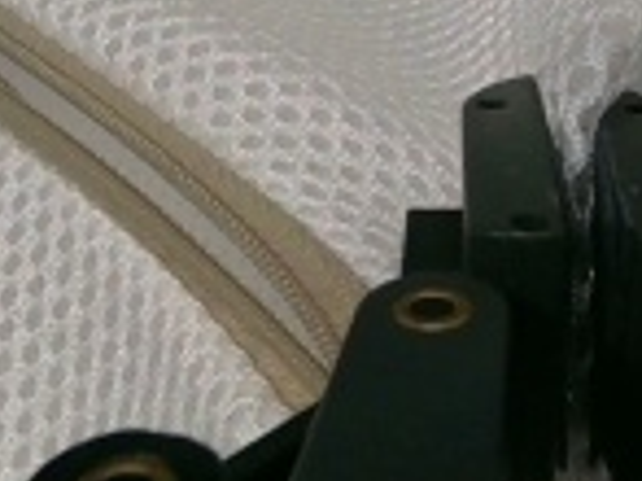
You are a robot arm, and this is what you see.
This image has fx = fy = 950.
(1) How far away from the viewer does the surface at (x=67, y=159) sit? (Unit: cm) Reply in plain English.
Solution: The estimated depth of the surface at (x=67, y=159) from the camera is 15.3 centimeters.
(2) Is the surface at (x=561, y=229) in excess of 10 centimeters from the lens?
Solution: no
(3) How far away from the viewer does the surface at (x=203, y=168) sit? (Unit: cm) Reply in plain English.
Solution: From the lens, the surface at (x=203, y=168) is about 13.4 centimeters away.
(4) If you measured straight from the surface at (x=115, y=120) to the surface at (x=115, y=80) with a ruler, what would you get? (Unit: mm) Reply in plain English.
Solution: The vector from the surface at (x=115, y=120) to the surface at (x=115, y=80) has a length of 7 millimeters.
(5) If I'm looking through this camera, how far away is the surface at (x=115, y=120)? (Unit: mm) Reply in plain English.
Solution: The depth of the surface at (x=115, y=120) is 148 millimeters.
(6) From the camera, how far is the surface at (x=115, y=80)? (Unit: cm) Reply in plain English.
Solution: Seen from the camera, the surface at (x=115, y=80) lies at a depth of 15.2 centimeters.
